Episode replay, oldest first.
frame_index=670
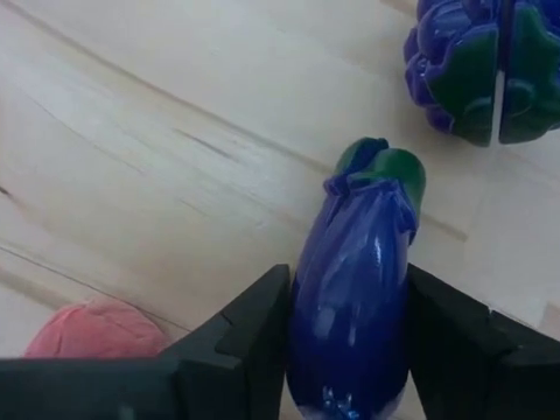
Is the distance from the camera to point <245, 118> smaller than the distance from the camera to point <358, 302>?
No.

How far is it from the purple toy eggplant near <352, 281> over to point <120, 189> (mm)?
Approximately 76 mm.

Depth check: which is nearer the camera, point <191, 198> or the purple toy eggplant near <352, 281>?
The purple toy eggplant near <352, 281>.

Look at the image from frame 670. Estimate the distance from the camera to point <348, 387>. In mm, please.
Approximately 81 mm.

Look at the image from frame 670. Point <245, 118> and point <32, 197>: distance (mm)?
Approximately 68 mm.

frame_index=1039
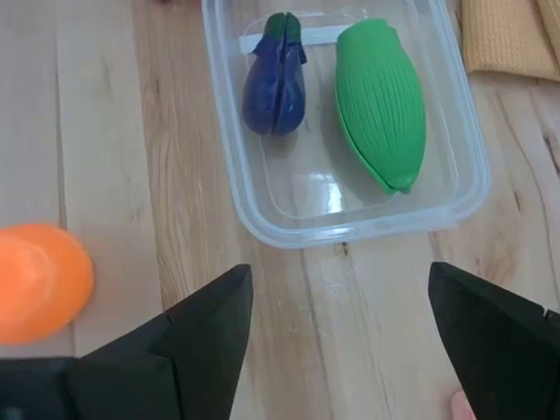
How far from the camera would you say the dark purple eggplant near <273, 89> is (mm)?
Approximately 194 mm.

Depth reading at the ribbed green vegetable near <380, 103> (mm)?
Approximately 188 mm.

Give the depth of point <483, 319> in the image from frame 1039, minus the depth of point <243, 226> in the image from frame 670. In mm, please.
-40 mm.

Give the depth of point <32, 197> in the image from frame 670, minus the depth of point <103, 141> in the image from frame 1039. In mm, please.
-100 mm.

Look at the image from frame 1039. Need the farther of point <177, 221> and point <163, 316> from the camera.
Point <177, 221>.

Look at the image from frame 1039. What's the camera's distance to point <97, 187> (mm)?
Approximately 212 mm.

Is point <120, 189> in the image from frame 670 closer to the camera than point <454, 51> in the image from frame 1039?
Yes.

